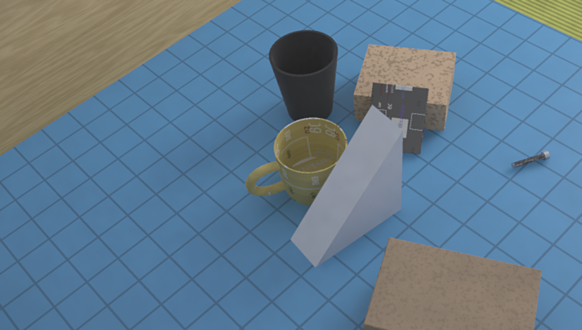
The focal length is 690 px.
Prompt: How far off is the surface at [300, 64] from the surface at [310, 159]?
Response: 0.117 metres

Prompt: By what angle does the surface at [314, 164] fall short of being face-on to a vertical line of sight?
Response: 0°

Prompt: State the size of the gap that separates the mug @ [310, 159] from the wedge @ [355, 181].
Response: 0.007 metres

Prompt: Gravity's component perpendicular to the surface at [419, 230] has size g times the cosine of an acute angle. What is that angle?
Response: 0°

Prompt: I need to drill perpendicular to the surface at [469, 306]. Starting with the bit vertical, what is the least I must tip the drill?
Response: 0°

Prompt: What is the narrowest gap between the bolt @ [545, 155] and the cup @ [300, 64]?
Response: 0.206 metres

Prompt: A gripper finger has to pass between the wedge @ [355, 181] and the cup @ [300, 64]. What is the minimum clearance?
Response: 0.098 metres

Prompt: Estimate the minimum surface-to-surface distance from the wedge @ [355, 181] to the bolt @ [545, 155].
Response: 0.127 metres

